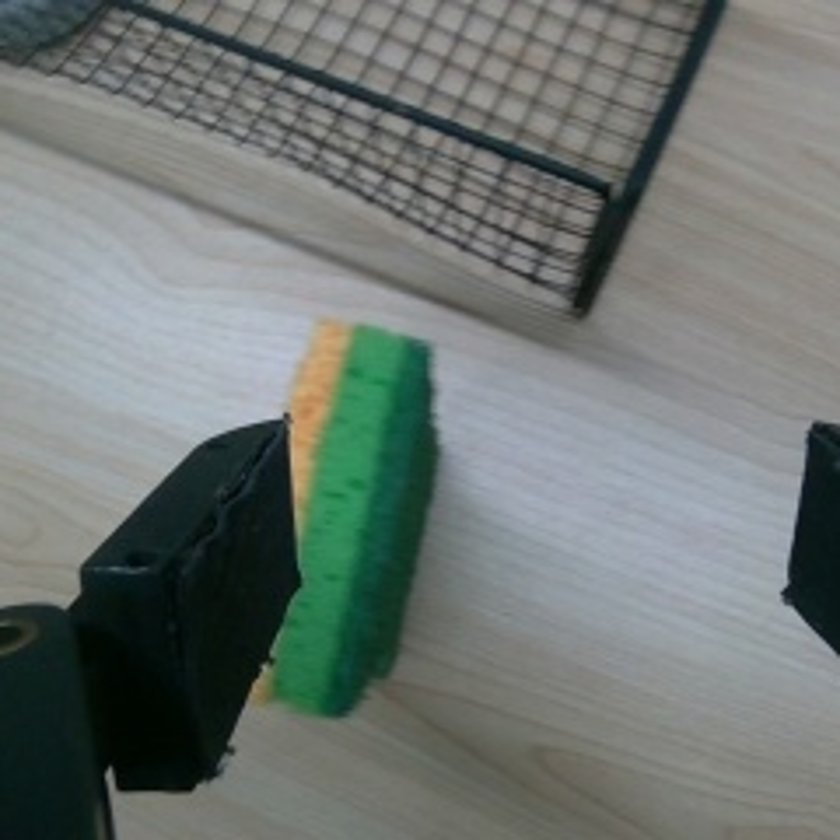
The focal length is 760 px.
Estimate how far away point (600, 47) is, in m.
0.284
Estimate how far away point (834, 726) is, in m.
0.224
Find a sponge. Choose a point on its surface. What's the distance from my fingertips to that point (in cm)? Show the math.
Where the fingertips would meet: at (538, 463), depth ≈ 11.2 cm
Sponge: at (362, 509), depth ≈ 14.2 cm
Ahead = object depth - fingertip depth = 14.2 - 11.2 = 3.0 cm
Right of the fingertips ≈ -3.0 cm
Down from the fingertips ≈ 1.0 cm
Total distance = √(ahead² + right² + down²) = √(3.0² + (-3.0)² + 1.0²) = 4.4 cm
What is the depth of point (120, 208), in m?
0.270
